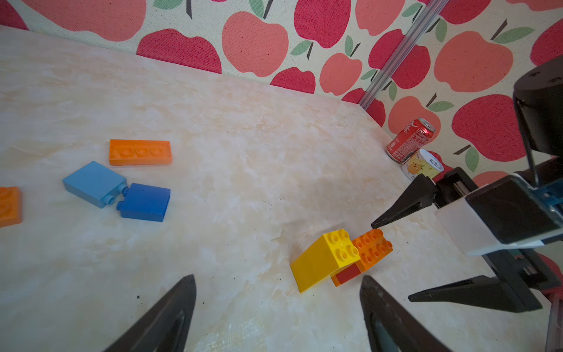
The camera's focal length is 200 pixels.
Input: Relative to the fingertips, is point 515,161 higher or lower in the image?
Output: higher
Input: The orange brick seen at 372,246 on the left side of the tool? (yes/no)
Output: no
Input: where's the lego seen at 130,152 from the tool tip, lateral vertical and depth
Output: left: 17.9 centimeters, up: 0.1 centimeters, forward: 16.1 centimeters
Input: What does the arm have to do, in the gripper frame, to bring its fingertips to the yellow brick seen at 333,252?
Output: right: 5.3 centimeters, down: 6.0 centimeters, forward: 7.3 centimeters
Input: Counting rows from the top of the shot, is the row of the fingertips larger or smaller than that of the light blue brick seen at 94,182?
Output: larger
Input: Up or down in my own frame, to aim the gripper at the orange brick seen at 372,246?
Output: down
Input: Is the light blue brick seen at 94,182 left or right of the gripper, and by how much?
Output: left: 18.5 centimeters
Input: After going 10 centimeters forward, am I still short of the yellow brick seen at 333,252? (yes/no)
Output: no
